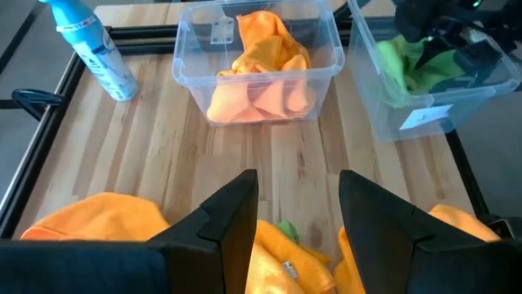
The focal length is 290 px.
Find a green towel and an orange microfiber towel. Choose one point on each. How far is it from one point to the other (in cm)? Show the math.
Green towel: pixel (416, 81), depth ≈ 45.4 cm
Orange microfiber towel: pixel (280, 99), depth ≈ 49.1 cm
Difference across the image ≈ 21.4 cm
Depth difference = 49.1 - 45.4 = 3.7 cm
Distance = sqrt(difference across the image^2 + depth difference^2) = sqrt(21.4^2 + 3.7^2) = 21.7 cm
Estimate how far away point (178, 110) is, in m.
0.57
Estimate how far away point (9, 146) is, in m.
1.57
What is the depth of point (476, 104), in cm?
41.3
